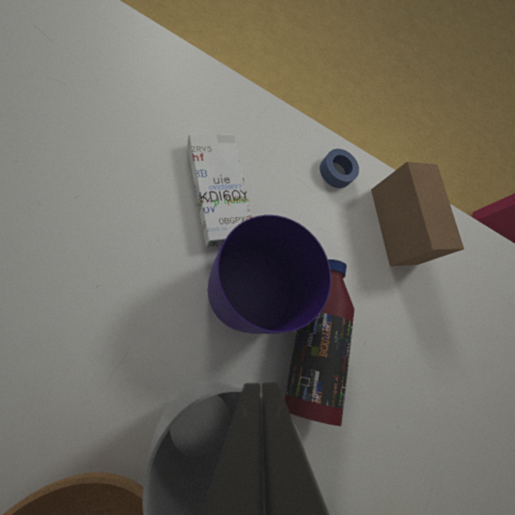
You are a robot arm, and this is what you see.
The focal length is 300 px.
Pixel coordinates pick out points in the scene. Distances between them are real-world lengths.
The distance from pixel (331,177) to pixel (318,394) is 27.8 cm.
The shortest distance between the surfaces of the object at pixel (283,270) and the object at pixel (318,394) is 0.7 cm.
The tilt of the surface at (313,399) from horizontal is 30 degrees.
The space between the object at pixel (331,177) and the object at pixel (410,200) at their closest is 3.4 cm.
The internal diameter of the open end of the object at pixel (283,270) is 10.4 cm.
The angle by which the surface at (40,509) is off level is 61 degrees.
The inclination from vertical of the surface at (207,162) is 90 degrees.
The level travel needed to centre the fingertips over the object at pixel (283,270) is 10.1 cm.
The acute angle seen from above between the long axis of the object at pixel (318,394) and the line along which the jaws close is 75 degrees.
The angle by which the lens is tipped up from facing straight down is 24 degrees.
